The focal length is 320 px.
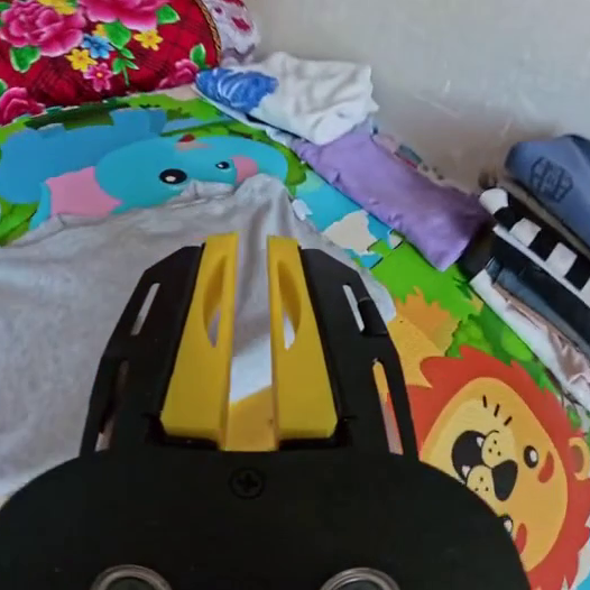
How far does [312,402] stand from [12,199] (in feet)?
2.367

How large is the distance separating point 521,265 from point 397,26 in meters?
0.823

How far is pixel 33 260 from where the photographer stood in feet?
1.193

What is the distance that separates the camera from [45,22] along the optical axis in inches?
20.95

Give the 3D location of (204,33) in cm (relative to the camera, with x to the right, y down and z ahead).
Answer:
(-29.8, -92.6, 84.4)

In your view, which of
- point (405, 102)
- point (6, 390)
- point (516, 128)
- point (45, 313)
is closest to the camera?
point (6, 390)

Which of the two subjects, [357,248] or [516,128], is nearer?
[357,248]

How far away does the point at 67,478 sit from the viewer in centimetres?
4.4

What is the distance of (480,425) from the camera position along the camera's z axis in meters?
0.451

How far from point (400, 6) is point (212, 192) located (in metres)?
0.878

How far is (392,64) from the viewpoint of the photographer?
85.5 centimetres

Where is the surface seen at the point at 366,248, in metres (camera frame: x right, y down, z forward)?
(0.147, -0.092, 0.638)

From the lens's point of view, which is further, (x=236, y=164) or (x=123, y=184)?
(x=236, y=164)

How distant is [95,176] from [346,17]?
98.5cm

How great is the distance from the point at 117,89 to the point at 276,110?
526 millimetres

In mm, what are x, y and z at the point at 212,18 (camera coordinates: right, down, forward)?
(-274, -1006, 846)

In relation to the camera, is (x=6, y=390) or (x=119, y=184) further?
(x=119, y=184)

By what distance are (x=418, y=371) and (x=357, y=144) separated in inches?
25.41

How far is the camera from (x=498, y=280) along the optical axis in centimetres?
61.1

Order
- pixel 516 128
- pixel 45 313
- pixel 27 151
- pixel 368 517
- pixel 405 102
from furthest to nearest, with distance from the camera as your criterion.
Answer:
1. pixel 405 102
2. pixel 516 128
3. pixel 27 151
4. pixel 45 313
5. pixel 368 517

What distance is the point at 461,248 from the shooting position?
0.652 m

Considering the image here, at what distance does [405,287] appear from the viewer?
599 millimetres

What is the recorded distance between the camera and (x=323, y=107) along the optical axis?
729 mm
